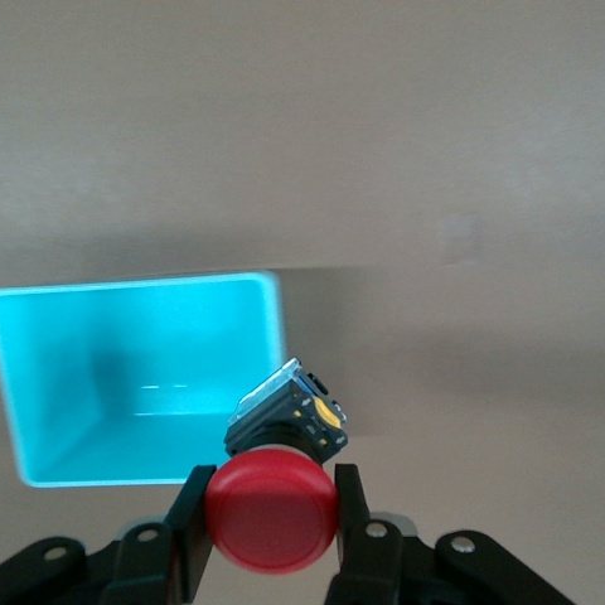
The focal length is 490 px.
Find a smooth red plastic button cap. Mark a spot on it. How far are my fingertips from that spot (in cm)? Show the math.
Where the fingertips would meet: pixel (275, 492), depth ~ 16.4 cm
Smooth red plastic button cap: pixel (270, 501), depth ~ 13.1 cm
Forward = object depth - fingertip depth = 13.1 - 16.4 = -3.3 cm
Right of the fingertips ~ 0.1 cm
Down from the fingertips ~ -1.0 cm
Distance = sqrt(forward**2 + right**2 + down**2) = sqrt((-3.3)**2 + 0.1**2 + (-1.0)**2) = 3.4 cm
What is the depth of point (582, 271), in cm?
28.3
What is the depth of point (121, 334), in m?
0.31
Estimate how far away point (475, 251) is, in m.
0.28
